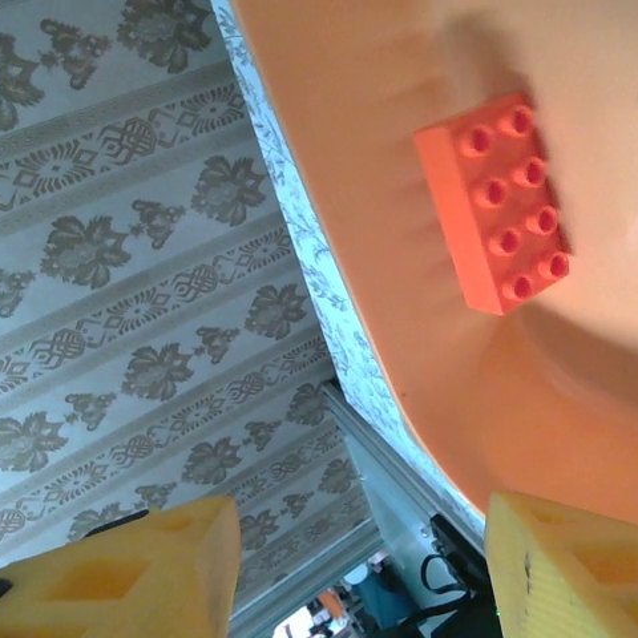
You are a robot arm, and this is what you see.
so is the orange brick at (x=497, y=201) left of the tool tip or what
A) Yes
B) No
B) No
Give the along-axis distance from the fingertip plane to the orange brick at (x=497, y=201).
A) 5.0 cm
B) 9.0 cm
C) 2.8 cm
B) 9.0 cm
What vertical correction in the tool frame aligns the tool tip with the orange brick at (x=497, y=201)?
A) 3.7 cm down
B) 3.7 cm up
B) 3.7 cm up
